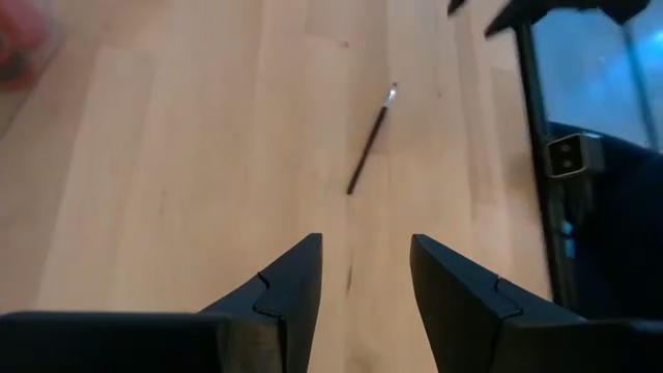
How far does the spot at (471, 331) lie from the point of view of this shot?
Roughly 2.7 inches.
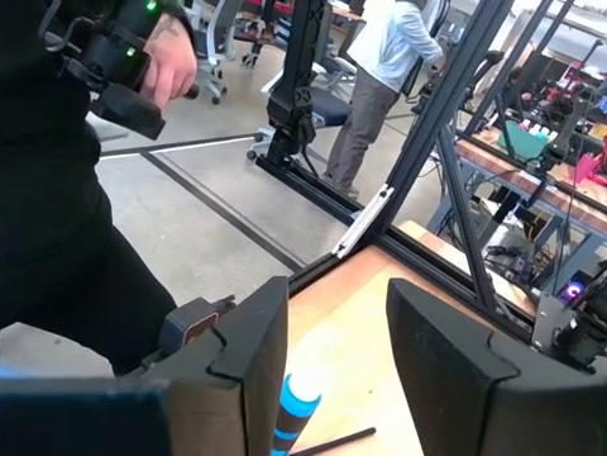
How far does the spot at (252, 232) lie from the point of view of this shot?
Roughly 85.6 inches.
